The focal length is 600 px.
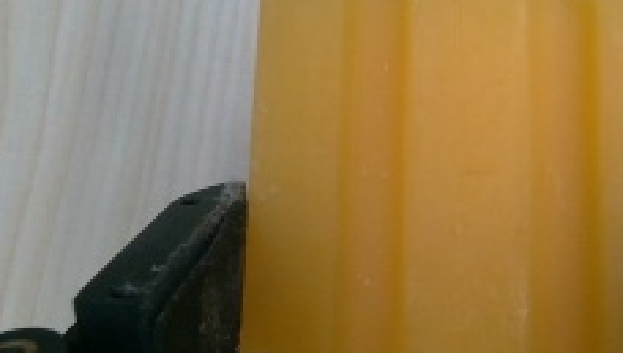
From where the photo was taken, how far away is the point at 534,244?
77mm

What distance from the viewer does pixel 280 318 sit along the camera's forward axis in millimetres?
83

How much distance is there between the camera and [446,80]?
8.1 centimetres

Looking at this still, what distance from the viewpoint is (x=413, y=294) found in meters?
0.078

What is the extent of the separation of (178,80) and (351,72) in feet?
0.408

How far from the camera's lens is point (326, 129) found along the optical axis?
3.33 inches

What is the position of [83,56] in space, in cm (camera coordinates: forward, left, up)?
(20.7, 7.3, 3.9)

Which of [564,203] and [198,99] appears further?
[198,99]

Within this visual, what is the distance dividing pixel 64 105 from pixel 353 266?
155 millimetres

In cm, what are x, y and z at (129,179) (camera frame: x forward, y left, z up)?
(19.8, 5.6, -0.1)

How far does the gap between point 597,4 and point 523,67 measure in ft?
0.048

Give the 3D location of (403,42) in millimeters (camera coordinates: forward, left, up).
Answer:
(84, -13, 19)

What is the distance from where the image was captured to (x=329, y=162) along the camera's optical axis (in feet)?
0.275

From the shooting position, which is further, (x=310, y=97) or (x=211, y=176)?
(x=211, y=176)

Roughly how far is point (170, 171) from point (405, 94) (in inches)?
4.98

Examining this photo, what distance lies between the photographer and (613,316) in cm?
7.4

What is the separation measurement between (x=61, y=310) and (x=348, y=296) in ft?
0.470

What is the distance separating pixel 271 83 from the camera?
8.7cm

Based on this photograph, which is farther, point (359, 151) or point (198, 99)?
point (198, 99)

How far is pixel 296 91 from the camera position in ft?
0.283

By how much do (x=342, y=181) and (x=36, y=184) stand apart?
15.1 centimetres
